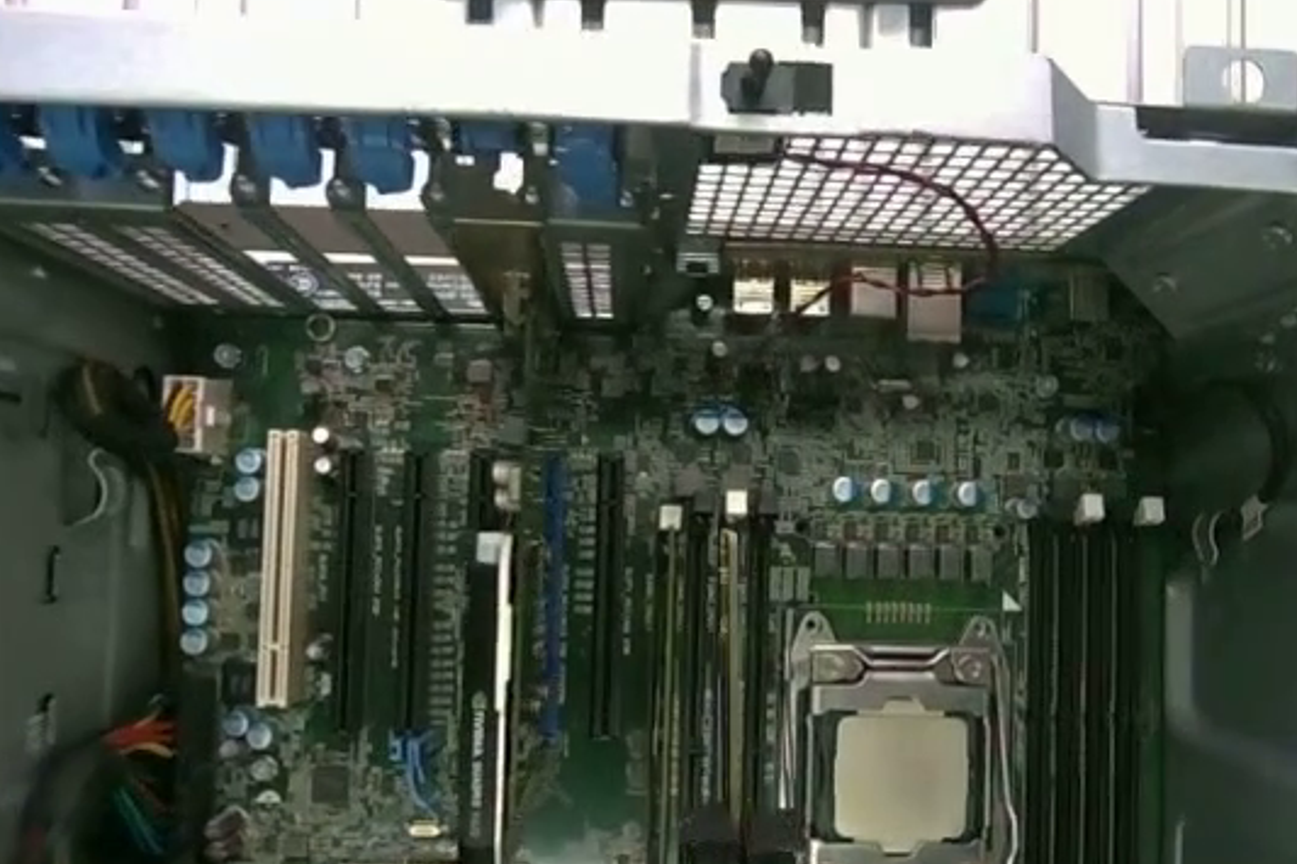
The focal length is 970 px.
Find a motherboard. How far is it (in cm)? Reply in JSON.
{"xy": [541, 595], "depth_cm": 27.3}
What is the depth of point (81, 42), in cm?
16.2
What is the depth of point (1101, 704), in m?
0.318
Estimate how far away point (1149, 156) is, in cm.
18.9
